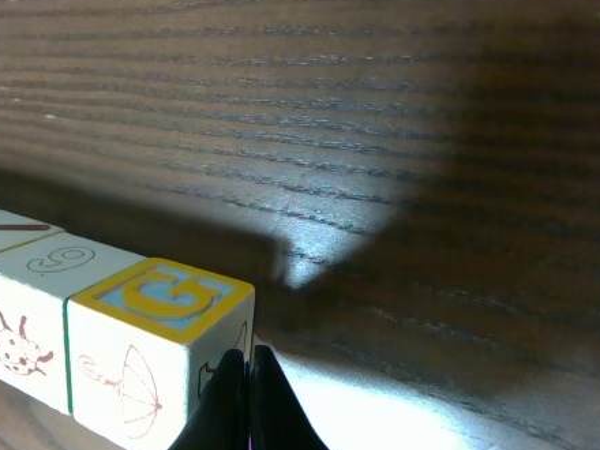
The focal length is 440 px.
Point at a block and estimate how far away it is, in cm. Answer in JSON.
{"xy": [157, 321], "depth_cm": 8.2}
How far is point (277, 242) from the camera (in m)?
0.10
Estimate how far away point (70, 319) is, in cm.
8.7
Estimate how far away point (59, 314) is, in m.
0.09
